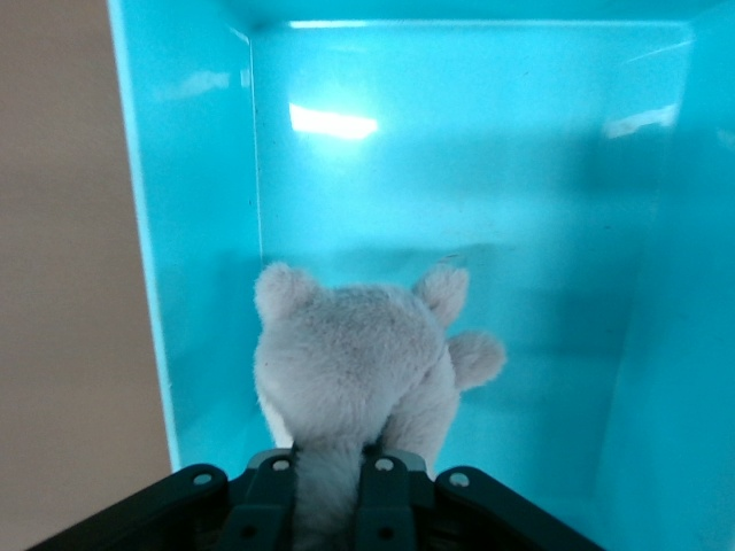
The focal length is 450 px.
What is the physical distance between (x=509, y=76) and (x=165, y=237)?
0.599 ft

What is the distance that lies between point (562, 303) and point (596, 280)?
23mm

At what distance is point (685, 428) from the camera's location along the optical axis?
21.3 centimetres

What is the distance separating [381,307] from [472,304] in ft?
0.417

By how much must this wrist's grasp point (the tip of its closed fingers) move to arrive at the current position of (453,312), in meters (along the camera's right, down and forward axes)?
(0.043, -0.049, 0.014)

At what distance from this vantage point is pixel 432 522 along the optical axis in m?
0.107

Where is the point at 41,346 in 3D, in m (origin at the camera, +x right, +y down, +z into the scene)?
(-0.224, 0.045, 0.299)

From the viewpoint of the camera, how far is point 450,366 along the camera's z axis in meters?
0.153

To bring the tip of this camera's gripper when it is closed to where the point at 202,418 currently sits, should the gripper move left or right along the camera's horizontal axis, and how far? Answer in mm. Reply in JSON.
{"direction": "left", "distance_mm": 71}

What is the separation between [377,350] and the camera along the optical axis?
0.452 feet

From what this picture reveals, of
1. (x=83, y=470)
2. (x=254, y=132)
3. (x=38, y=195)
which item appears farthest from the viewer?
(x=83, y=470)

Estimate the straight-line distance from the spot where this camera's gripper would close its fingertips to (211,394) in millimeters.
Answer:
90

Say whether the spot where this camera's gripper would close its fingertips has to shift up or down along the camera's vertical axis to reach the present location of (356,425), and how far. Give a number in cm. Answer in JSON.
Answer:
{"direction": "up", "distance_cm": 2.3}

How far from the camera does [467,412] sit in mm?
286

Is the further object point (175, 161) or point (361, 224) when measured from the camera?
point (361, 224)

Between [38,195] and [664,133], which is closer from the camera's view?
[664,133]

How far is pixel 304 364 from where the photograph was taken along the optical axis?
13.3 centimetres

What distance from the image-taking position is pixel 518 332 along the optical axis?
267 millimetres

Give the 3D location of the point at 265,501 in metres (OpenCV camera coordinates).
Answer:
(-0.025, 0.052, 0.104)

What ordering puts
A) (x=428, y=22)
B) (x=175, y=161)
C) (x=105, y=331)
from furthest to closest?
1. (x=105, y=331)
2. (x=428, y=22)
3. (x=175, y=161)

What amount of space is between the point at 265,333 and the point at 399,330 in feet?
0.144

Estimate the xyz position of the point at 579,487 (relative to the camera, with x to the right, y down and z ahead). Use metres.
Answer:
(0.139, 0.138, 0.295)

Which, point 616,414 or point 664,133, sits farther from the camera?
point 616,414

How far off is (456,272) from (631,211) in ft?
0.415

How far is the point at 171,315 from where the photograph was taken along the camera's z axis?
18.4 centimetres

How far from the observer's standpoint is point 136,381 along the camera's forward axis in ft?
0.988

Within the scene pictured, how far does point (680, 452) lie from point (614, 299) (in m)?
0.084
